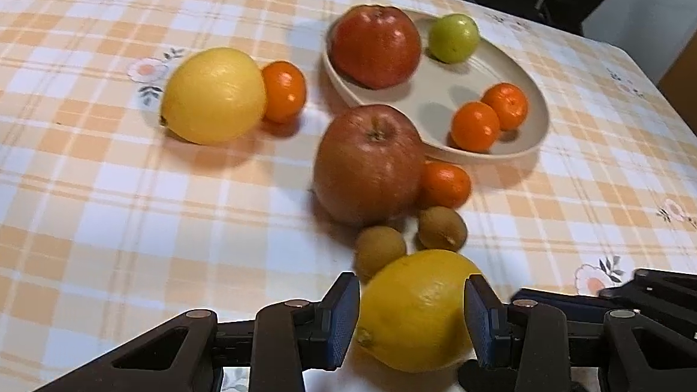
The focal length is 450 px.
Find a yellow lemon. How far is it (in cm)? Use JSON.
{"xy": [419, 312], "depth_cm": 16.2}
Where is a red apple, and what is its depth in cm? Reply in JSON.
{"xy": [377, 45], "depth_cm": 30.8}
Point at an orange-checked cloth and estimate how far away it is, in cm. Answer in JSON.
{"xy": [89, 192], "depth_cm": 20.1}
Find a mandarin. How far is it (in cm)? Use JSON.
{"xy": [446, 184], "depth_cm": 26.1}
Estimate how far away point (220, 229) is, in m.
0.221
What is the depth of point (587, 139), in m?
0.419
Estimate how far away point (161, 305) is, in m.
0.182
